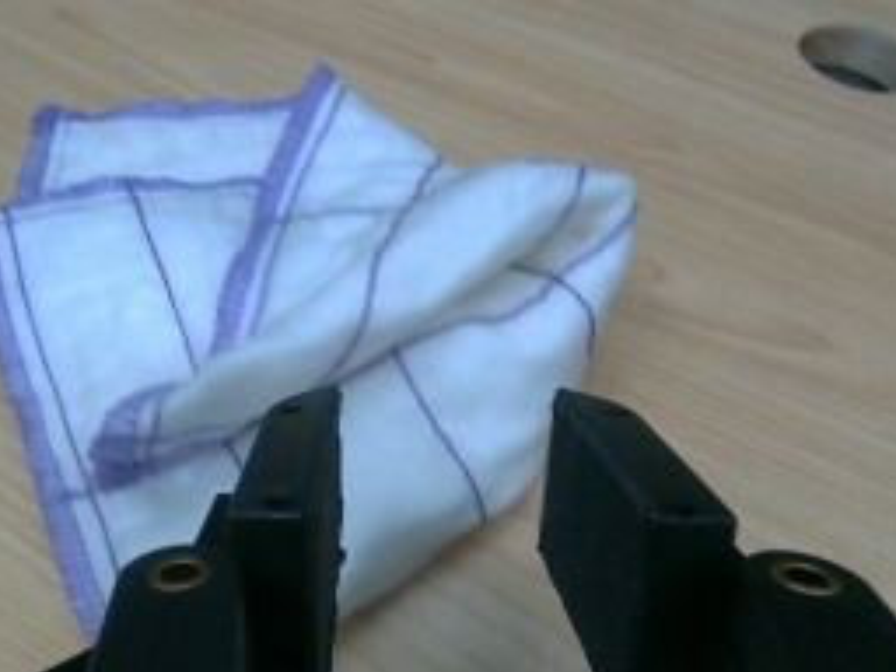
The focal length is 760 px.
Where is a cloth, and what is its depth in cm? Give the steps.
Pixel: (239, 253)
Edges: (9, 387), (609, 302)
Size in pixels = sqrt((609 - 9)**2 + (387 - 302)**2) = 606 px
Real size ~ 14.4 cm
Distance from the camera = focal length * real size / size in pixels = 760 * 14.4 / 606 = 18.1 cm
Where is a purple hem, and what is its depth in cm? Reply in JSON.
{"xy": [85, 596], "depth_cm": 16.1}
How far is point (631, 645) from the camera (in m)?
0.08
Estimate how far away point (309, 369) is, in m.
0.16
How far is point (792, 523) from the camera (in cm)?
18.3
